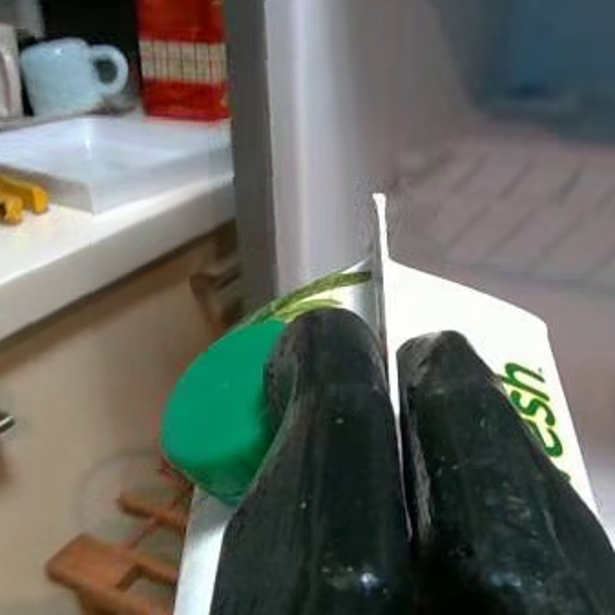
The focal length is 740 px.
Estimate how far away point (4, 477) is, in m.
0.492
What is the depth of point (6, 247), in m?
0.502
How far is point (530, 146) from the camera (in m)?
0.465
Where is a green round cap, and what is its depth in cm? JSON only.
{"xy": [218, 431], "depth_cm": 10.4}
